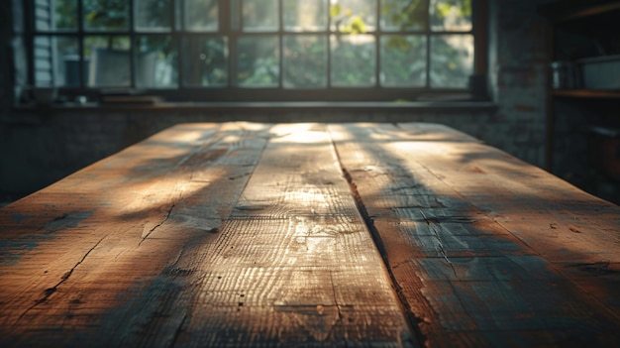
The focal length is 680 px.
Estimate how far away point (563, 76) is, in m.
4.648
